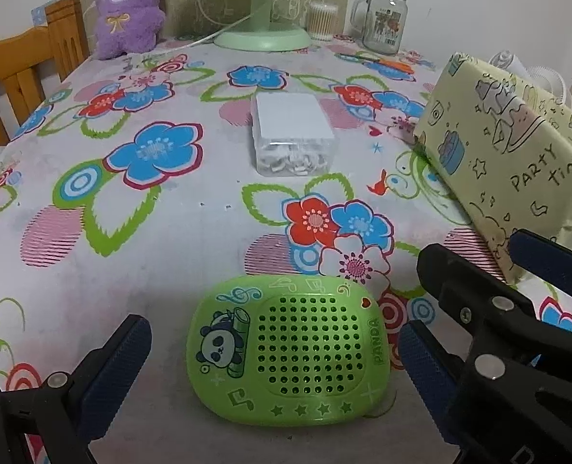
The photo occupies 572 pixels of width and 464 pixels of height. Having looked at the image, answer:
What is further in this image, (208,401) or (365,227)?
(365,227)

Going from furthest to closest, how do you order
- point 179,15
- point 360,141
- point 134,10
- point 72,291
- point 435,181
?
point 179,15 → point 134,10 → point 360,141 → point 435,181 → point 72,291

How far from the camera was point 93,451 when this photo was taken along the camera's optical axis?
84 millimetres

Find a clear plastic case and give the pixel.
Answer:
(294, 137)

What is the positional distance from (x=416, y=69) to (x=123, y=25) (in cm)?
51.2

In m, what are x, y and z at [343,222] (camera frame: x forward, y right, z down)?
(0.182, 0.036, -0.006)

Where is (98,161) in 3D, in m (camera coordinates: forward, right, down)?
(0.206, -0.154, -0.058)

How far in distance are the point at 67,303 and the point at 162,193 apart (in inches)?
3.75

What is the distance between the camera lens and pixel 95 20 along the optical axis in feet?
1.296

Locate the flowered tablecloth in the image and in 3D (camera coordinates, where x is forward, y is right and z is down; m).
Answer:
(182,243), at (0.163, -0.059, 0.007)

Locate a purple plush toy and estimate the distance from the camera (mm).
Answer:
[129,4], 336 mm

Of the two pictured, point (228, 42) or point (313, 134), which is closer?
point (313, 134)

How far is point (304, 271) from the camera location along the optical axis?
6.28 inches

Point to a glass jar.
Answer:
(386, 16)

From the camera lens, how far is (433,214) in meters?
0.196

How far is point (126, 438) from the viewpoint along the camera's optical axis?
0.303 feet

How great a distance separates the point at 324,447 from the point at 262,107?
0.724ft

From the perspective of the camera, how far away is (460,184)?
197mm

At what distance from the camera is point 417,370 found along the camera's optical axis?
86 mm

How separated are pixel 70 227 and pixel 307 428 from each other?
0.184 m

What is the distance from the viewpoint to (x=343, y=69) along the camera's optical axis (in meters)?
0.375
